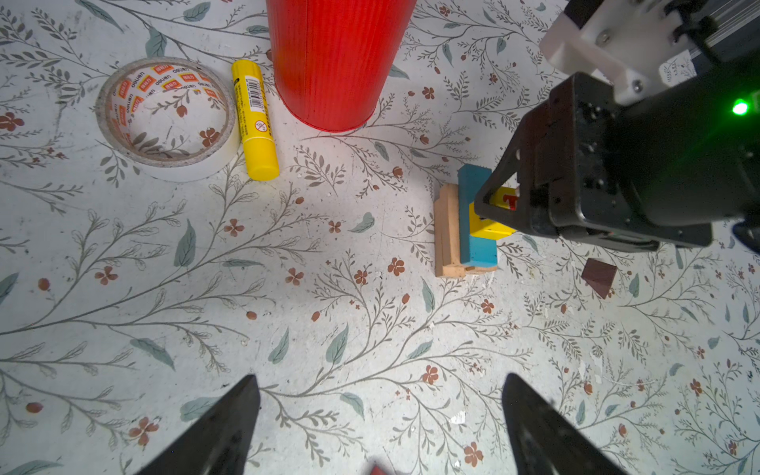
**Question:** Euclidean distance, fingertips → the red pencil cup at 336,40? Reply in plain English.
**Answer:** Straight-line range from the fingertips to the red pencil cup at 336,40: 19.8 cm.

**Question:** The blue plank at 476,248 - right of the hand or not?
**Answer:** yes

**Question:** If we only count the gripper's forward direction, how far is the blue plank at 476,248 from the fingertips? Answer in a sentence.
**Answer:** The blue plank at 476,248 lies ahead of the gripper tips, along the gripper axis, by 14.4 cm.

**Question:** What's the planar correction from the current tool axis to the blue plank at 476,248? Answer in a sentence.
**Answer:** To line the gripper up with the blue plank at 476,248 in its own frame, it should move 8.7 cm to the right and 2.6 cm down.

